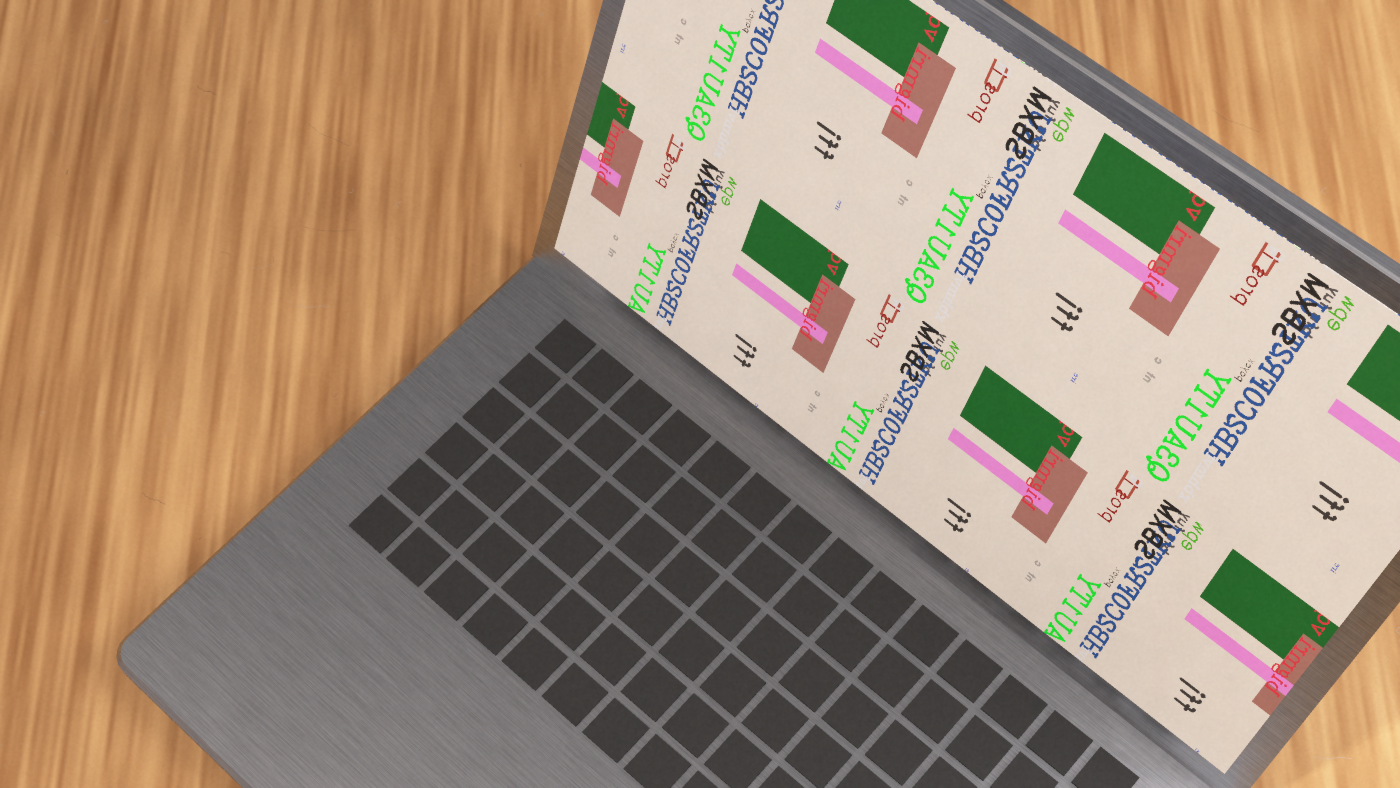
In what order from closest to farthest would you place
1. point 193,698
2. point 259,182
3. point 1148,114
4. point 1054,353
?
point 1148,114 < point 1054,353 < point 193,698 < point 259,182

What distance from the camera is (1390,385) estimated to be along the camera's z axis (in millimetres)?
552

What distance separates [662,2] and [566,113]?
145 mm

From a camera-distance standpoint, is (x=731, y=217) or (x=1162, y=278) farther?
(x=731, y=217)

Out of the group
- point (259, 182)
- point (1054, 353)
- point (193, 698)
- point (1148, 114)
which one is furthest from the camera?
point (259, 182)

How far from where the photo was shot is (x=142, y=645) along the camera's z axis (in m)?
0.688

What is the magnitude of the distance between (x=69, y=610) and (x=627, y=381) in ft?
0.704

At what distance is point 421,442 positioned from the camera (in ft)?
2.363

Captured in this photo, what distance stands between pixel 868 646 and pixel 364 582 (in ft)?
0.580

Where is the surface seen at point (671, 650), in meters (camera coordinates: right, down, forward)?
(-0.010, 0.088, 0.681)

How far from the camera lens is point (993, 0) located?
58.5cm

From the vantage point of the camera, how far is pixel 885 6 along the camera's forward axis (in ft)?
1.983

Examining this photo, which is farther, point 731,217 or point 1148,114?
point 731,217

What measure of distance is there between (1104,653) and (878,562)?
0.084 m

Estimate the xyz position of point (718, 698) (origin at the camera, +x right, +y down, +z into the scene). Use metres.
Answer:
(0.006, 0.103, 0.673)

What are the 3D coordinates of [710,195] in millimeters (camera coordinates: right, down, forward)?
(4, -68, 684)

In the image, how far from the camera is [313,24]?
821mm

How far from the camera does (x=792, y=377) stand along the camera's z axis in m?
0.696

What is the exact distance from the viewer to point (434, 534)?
704 millimetres

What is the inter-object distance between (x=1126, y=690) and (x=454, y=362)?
26.7 cm

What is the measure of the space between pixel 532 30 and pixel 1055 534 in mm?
316

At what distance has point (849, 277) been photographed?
660 mm

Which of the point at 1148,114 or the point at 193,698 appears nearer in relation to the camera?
the point at 1148,114
